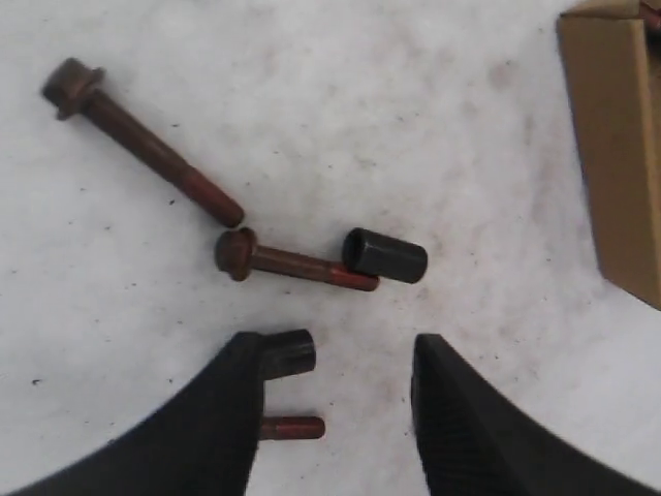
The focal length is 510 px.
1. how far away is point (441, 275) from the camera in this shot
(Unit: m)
0.246 m
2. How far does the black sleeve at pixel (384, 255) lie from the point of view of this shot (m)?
0.210 m
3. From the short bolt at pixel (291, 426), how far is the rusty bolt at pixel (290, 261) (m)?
0.081 m
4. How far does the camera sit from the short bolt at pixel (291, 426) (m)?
0.228 m
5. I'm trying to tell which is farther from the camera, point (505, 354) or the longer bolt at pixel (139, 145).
point (505, 354)
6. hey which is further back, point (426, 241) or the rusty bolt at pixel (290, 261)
point (426, 241)
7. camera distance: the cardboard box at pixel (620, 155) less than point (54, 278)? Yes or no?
no
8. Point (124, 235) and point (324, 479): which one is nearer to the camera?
point (124, 235)
